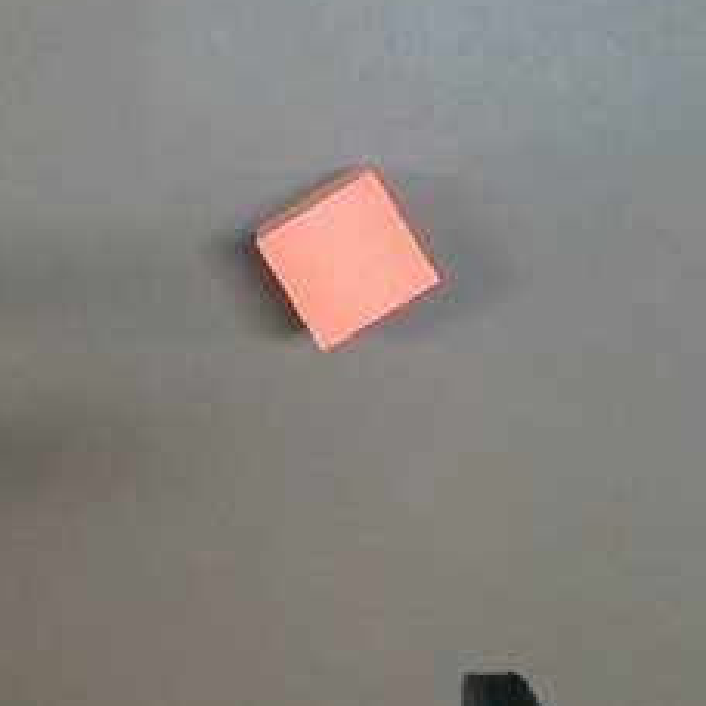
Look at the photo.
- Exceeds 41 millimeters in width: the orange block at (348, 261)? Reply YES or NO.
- YES
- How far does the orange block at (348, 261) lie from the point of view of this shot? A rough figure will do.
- Around 21 inches.
